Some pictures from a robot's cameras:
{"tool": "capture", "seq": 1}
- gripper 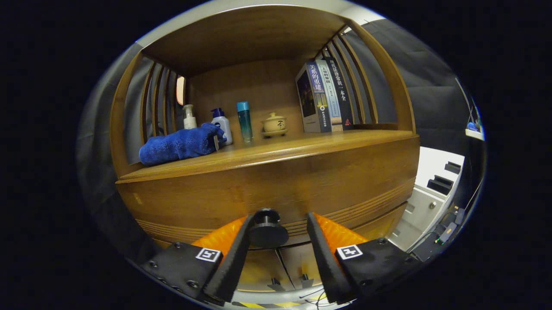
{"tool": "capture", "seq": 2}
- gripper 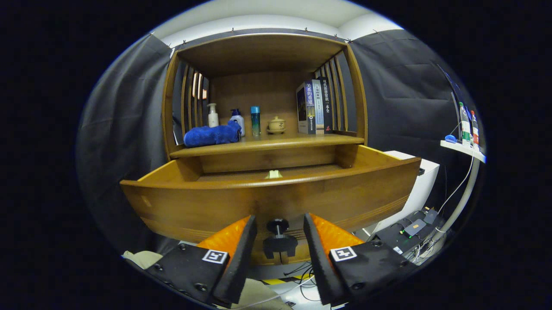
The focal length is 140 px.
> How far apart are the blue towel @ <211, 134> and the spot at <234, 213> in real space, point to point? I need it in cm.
Approx. 30.4 cm
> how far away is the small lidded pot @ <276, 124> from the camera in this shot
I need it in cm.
Approx. 58.2 cm
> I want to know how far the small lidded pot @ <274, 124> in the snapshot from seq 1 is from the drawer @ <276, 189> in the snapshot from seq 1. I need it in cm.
Approx. 30.8 cm
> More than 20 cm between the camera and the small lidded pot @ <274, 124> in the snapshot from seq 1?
Yes
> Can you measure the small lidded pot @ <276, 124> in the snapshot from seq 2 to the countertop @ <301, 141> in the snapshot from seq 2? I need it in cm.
Approx. 28.5 cm
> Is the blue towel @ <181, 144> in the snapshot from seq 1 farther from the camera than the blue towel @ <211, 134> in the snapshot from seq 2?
No
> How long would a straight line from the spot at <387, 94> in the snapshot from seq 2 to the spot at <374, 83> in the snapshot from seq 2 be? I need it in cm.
Approx. 18.8 cm
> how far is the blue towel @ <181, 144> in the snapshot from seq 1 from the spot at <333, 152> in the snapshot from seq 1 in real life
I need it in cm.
Approx. 23.7 cm
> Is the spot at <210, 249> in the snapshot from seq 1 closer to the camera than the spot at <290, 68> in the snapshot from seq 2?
Yes
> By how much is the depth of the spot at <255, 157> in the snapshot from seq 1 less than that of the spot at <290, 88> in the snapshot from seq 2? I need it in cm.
47.2 cm
